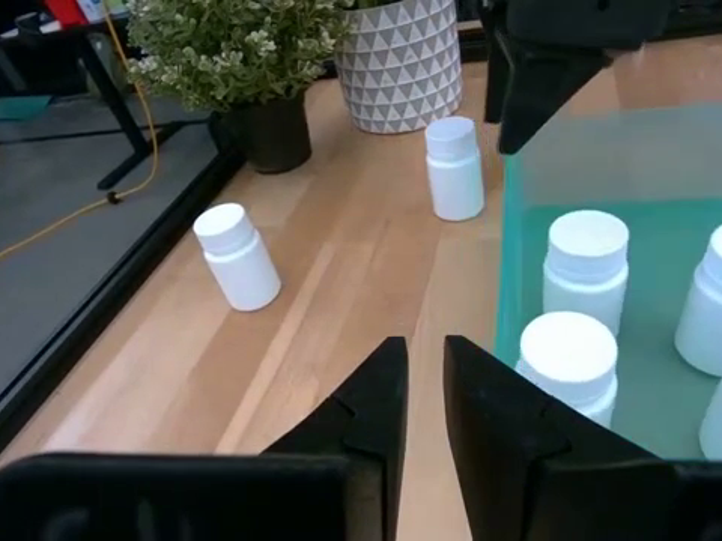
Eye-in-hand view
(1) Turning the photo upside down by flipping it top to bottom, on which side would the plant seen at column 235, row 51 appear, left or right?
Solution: left
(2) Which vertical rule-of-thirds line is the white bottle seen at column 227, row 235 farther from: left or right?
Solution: right
